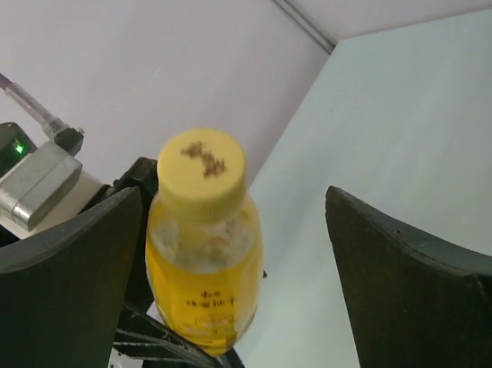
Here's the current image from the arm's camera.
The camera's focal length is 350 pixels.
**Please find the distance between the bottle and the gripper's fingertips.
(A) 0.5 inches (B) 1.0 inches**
B

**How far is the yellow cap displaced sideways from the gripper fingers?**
0.4 inches left.

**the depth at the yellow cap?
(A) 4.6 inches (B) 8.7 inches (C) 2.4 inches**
A

